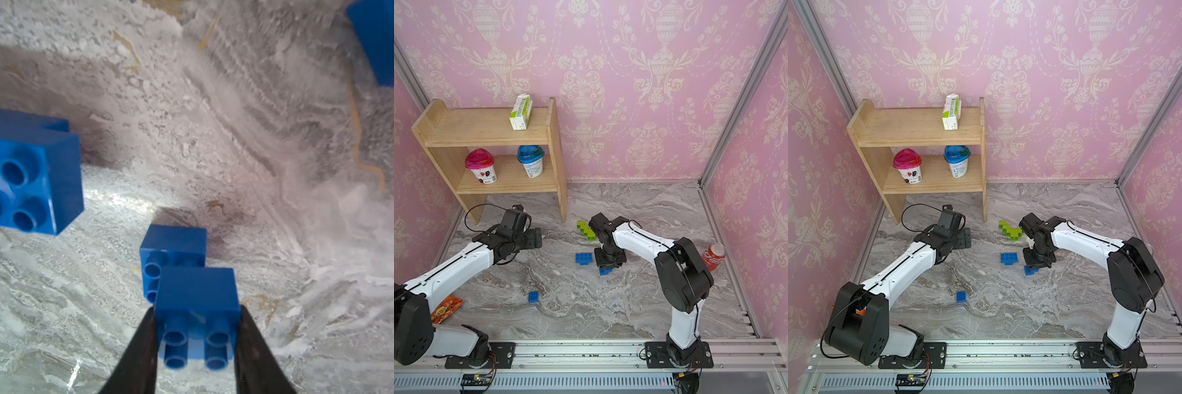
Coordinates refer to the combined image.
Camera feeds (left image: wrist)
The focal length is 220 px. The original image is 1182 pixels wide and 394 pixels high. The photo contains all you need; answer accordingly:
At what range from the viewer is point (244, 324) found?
84 mm

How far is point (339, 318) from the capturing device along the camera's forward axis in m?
0.141

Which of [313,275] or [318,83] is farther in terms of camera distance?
[313,275]

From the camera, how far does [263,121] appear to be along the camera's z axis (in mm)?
96

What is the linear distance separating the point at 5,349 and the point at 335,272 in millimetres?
255

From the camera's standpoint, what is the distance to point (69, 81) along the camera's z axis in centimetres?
9.4

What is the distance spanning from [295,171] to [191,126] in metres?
0.052

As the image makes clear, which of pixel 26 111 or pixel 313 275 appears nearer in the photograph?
pixel 26 111

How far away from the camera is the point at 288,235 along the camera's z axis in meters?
0.119

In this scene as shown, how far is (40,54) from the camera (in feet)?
0.297

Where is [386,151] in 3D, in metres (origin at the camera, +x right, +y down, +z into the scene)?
(0.083, -0.019, 0.098)

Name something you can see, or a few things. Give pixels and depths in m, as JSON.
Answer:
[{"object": "blue square brick", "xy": [197, 293], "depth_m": 0.089}]

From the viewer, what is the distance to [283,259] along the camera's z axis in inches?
4.94

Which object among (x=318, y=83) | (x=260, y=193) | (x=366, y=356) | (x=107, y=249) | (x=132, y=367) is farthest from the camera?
(x=366, y=356)

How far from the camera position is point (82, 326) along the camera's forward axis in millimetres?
163

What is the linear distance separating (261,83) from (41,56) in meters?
0.092

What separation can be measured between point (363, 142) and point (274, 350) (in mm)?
139

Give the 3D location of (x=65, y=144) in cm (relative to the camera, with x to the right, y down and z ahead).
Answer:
(-4.7, -1.8, 7.7)
